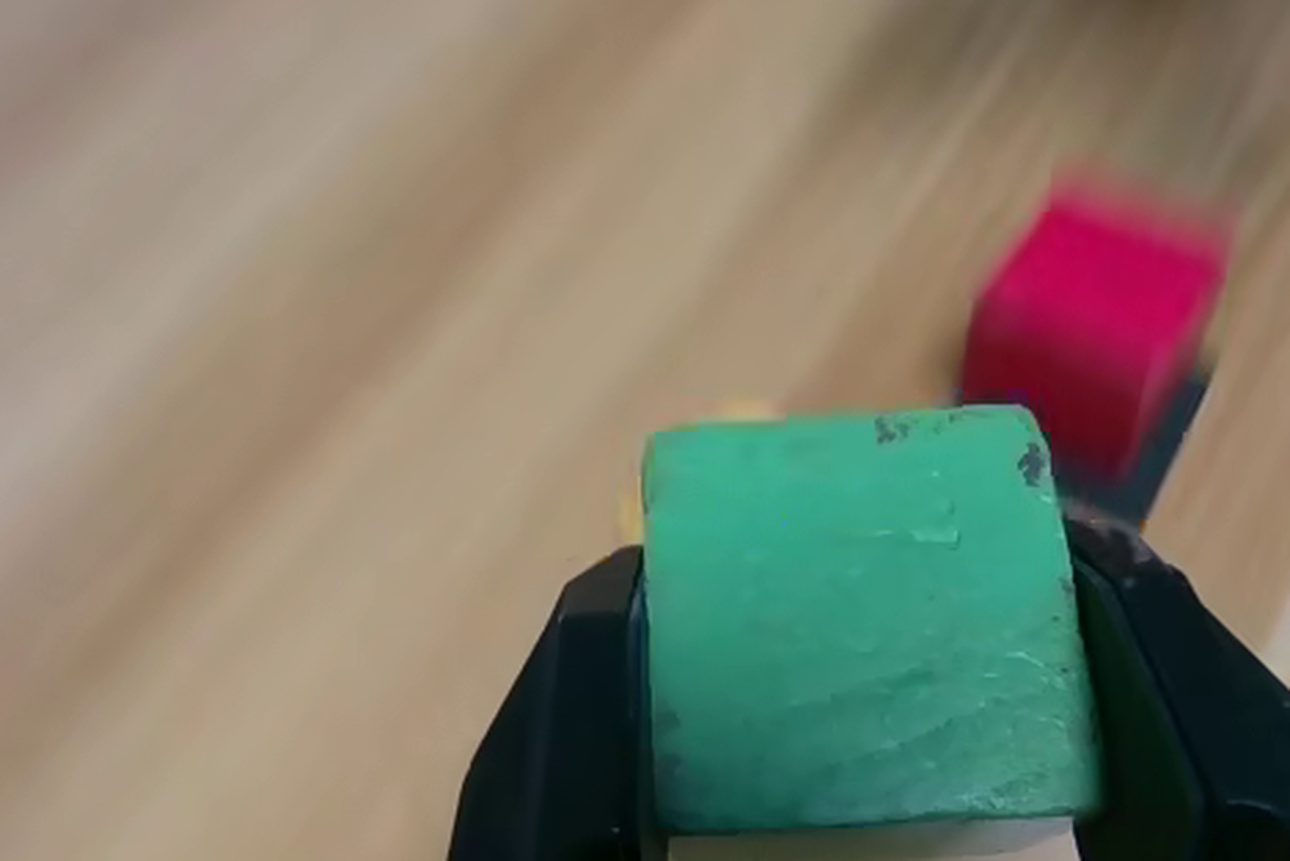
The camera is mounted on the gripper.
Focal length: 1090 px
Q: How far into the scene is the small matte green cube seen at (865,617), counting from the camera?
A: 10.9 centimeters
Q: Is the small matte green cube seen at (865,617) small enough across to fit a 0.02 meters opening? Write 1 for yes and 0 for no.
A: 0
